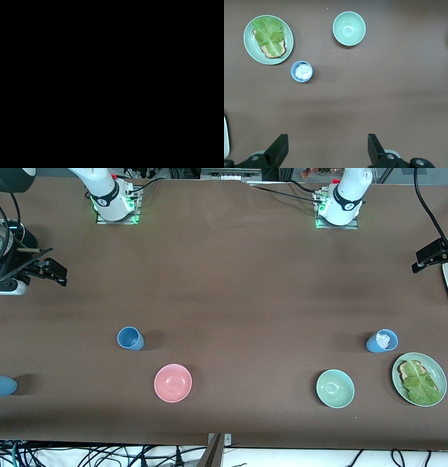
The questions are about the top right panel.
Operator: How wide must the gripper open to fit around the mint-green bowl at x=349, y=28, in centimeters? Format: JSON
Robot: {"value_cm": 13.4}
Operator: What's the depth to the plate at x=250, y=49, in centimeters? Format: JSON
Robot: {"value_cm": 56.2}
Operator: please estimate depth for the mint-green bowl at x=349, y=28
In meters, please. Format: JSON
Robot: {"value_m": 0.586}
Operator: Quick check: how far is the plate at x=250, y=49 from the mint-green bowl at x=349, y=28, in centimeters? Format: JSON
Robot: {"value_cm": 42.6}
